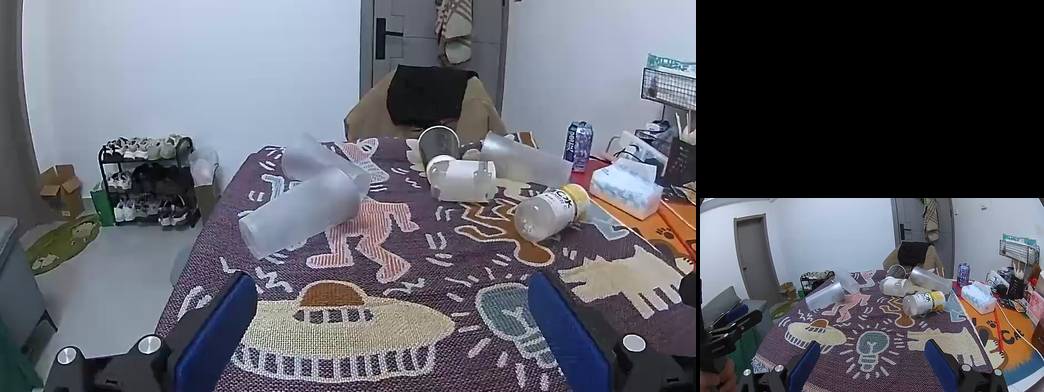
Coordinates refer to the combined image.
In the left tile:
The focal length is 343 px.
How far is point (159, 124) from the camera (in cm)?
174.9
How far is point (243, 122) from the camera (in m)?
1.876
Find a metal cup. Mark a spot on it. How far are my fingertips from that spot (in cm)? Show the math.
Where the fingertips would meet: at (390, 266), depth ≈ 13.1 cm
Metal cup: at (438, 142), depth ≈ 66.8 cm
Ahead = object depth − fingertip depth = 66.8 − 13.1 = 53.7 cm
Right of the fingertips ≈ 9.5 cm
Down from the fingertips ≈ -10.4 cm
Straight-line distance = √(ahead² + right² + down²) = √(53.7² + 9.5² + (-10.4)²) = 55.5 cm
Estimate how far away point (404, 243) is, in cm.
46.0
